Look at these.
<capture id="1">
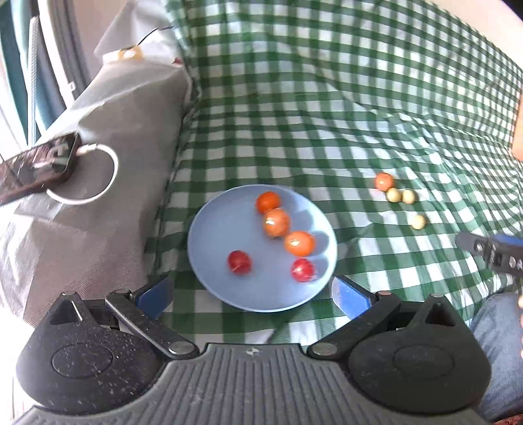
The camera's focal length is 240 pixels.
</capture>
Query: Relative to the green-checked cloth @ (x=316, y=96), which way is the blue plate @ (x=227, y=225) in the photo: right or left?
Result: Left.
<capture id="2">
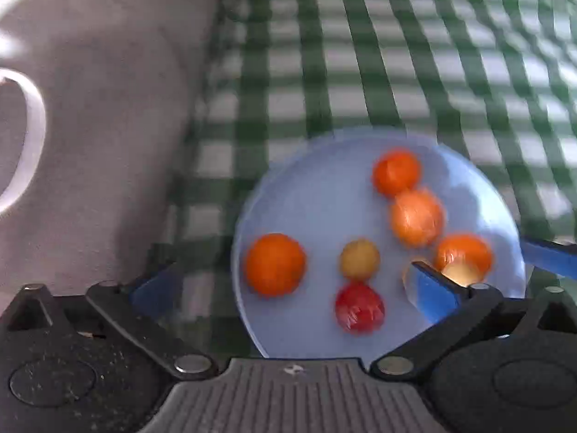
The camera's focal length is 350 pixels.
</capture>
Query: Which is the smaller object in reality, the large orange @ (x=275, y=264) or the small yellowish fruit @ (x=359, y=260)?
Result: The small yellowish fruit.
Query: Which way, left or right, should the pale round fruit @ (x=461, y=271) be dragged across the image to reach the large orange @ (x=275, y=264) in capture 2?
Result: Left.
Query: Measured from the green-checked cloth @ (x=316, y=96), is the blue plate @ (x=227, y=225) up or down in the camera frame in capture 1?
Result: Down.
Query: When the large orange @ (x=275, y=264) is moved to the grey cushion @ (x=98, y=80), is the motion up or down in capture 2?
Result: Up.
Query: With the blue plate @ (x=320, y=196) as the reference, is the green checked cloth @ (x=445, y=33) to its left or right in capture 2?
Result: Right.
